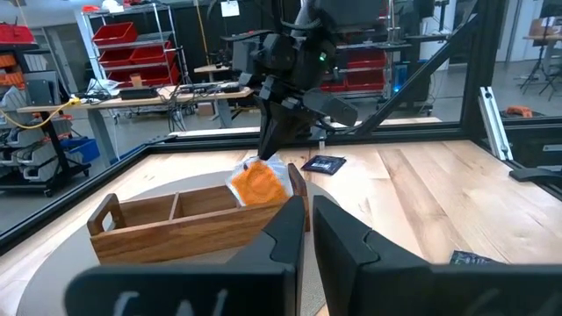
1. What is the fingertip distance to the tray located at (176, 223)?
The distance separating the tray located at (176, 223) from the fingertips is 244mm.
2. Is the gap between the fingertips and the orange sachet located at (257, 183) smaller than 410mm?
yes
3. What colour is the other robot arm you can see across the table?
The other robot arm is black.
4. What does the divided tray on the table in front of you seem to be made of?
Wood
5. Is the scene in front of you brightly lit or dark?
Brightly lit
